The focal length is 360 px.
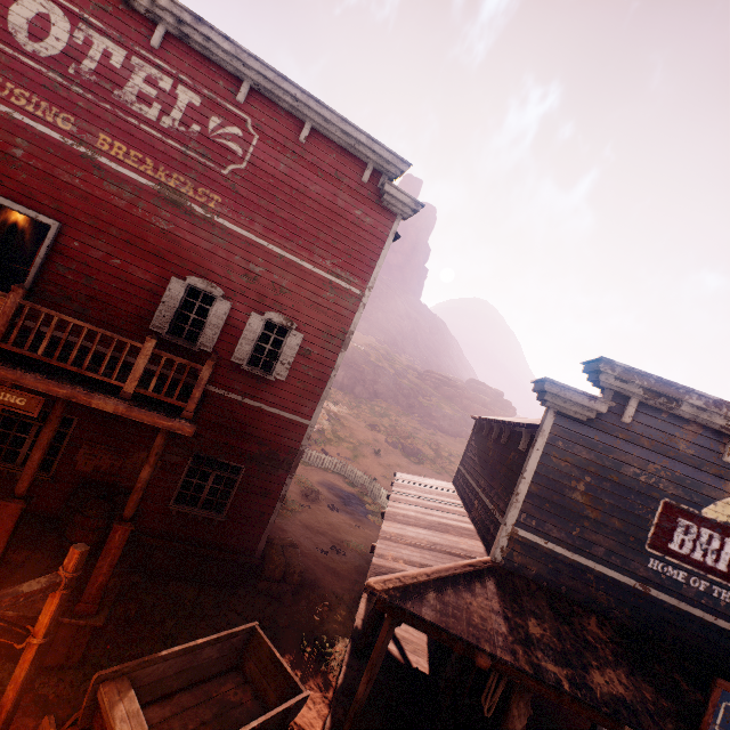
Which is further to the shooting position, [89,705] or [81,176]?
[81,176]

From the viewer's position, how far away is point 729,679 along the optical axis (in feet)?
21.5

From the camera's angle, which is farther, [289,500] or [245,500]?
[289,500]

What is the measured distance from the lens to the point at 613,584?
7129 mm

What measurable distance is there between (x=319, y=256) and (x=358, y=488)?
18442 millimetres

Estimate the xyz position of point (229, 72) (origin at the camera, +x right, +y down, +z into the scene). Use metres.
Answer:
(-3.32, -7.18, 8.96)

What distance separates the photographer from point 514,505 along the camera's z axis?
7.50 metres

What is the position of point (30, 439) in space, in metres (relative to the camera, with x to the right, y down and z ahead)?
(-7.57, 1.69, 8.25)

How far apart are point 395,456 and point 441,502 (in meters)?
21.7

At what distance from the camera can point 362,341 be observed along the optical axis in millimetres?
60062

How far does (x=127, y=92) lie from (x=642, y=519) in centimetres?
1430

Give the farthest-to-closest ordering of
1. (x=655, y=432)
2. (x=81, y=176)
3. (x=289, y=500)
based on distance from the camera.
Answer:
(x=289, y=500), (x=81, y=176), (x=655, y=432)

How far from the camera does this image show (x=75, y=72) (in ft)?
26.1

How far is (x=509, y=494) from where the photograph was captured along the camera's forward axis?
315 inches

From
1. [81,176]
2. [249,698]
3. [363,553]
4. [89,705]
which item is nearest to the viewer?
[89,705]

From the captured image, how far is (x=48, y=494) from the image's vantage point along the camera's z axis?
842 cm

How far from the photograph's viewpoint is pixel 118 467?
8836 millimetres

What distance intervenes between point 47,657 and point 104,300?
690cm

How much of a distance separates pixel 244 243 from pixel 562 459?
898 cm

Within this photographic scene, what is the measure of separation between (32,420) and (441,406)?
152 feet

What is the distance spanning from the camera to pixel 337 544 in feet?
50.4

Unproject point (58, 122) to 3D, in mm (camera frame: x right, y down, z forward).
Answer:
(-6647, -5261, 7922)

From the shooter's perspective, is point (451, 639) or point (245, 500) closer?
point (451, 639)
